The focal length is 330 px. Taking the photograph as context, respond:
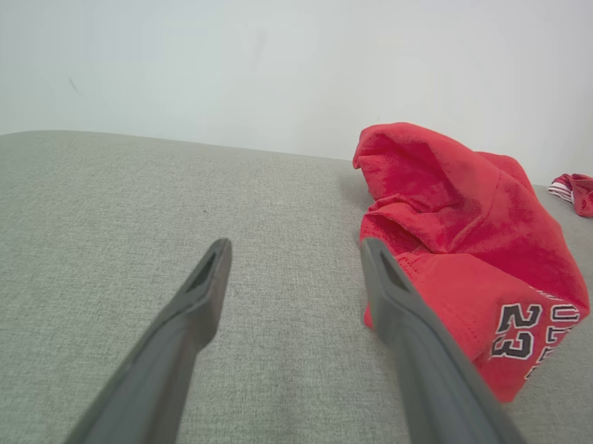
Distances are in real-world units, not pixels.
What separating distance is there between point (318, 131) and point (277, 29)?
178 mm

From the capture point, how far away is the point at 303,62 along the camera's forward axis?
55.2 cm

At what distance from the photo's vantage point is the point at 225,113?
0.577 m

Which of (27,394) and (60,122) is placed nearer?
(27,394)

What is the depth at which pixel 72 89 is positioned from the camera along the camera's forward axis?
20.96 inches

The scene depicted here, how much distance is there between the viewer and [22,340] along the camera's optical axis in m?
0.160

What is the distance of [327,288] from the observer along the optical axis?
8.75 inches

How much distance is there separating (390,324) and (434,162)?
8.29 inches

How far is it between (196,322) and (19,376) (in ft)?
0.463

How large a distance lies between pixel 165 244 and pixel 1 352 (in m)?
0.110

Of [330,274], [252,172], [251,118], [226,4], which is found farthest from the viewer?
[251,118]

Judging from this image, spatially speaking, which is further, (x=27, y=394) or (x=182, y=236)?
(x=182, y=236)

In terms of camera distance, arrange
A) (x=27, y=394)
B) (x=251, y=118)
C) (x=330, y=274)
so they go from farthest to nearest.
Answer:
(x=251, y=118) > (x=330, y=274) > (x=27, y=394)

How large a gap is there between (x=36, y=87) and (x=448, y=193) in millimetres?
649

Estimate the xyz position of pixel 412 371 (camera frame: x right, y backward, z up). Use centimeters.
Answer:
(2.5, -6.7, -3.2)

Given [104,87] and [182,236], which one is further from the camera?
[104,87]

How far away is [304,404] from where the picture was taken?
161 millimetres

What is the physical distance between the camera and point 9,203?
9.77 inches

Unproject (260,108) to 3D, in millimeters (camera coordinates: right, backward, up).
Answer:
(-64, -579, 201)

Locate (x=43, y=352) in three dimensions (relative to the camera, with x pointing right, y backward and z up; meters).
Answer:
(-0.132, -0.157, -0.068)

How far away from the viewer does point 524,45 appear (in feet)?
1.857

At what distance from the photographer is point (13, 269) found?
0.194m

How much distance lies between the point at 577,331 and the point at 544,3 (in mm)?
585
